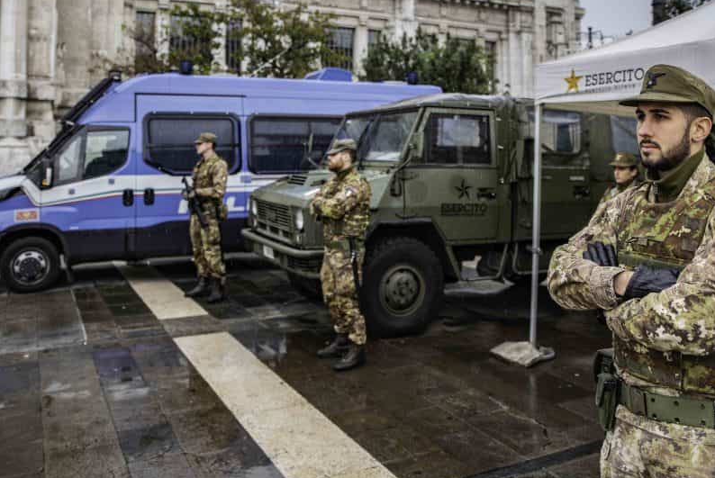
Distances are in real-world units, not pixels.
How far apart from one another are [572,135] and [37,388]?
5975 mm

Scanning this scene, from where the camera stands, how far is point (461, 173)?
6643 millimetres

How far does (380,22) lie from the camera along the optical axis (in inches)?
1378

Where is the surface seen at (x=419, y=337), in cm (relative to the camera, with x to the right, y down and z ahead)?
(64, 101, 655)

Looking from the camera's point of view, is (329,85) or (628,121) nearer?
(628,121)

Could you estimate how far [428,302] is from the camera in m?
6.54

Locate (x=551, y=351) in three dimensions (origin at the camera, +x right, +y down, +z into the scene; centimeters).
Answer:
(176, 102, 573)

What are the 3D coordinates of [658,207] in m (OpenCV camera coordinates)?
(0.96, -0.10, 1.99)

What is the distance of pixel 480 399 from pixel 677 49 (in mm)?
2877

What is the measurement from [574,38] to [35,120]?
32.1 meters

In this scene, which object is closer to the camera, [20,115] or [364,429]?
[364,429]

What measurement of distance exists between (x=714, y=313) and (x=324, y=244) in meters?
4.39

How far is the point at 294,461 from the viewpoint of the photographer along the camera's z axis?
3786mm

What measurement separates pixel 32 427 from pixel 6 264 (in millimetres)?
5273

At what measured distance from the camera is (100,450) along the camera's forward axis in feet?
13.1

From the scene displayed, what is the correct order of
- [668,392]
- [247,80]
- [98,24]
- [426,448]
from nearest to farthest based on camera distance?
[668,392], [426,448], [247,80], [98,24]

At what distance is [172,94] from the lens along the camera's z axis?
9592 millimetres

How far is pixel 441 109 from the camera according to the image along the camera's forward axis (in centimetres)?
666

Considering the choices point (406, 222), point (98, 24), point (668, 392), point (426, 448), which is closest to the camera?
point (668, 392)

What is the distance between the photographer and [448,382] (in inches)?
202

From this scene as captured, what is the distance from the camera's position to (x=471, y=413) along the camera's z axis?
14.7 feet

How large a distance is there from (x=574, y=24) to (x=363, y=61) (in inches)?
821

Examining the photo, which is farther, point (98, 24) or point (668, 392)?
point (98, 24)
